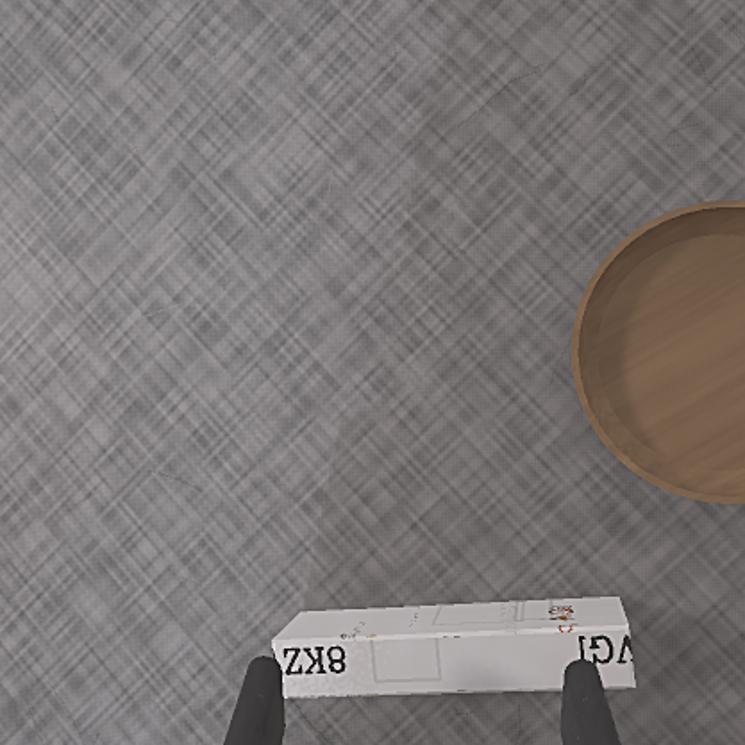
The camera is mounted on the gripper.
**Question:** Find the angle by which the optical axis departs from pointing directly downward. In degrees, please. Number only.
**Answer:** 13

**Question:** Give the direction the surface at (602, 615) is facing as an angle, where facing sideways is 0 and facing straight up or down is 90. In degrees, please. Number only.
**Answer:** 0

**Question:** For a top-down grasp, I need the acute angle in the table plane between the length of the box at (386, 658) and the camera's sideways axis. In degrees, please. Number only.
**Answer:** 6

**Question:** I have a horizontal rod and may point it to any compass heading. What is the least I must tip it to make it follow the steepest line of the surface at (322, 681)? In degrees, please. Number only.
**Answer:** 0

